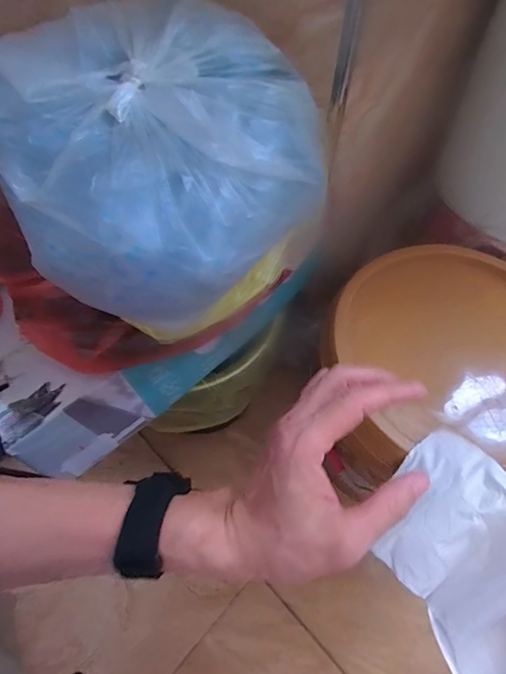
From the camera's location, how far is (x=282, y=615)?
58.8cm

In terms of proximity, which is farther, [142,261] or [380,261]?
[380,261]

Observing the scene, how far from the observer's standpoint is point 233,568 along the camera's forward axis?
0.233m

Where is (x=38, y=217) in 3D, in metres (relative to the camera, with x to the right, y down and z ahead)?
(-0.139, -0.079, 0.258)

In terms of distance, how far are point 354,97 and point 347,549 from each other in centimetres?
38.9

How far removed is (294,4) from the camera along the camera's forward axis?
12.85 inches

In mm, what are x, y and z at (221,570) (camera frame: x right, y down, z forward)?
(-17, 132, 235)

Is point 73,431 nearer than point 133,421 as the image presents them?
Yes

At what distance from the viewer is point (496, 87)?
0.407 meters

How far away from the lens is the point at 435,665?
0.563 m

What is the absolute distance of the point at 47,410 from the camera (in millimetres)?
364

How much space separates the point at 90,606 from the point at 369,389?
583 millimetres

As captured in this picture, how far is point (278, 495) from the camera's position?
0.221 meters

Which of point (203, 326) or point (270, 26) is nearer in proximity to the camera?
point (203, 326)

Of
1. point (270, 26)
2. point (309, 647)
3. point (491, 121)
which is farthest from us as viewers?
point (309, 647)

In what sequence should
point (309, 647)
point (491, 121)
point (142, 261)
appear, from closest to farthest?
point (142, 261), point (491, 121), point (309, 647)

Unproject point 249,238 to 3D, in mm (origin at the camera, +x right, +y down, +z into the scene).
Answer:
(-2, -67, 259)

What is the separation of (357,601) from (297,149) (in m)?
0.627

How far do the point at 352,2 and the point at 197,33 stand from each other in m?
0.140

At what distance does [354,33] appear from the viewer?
317 millimetres

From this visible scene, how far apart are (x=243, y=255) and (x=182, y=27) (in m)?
0.168

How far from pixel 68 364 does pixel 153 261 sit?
19.2 cm

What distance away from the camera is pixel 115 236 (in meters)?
0.232
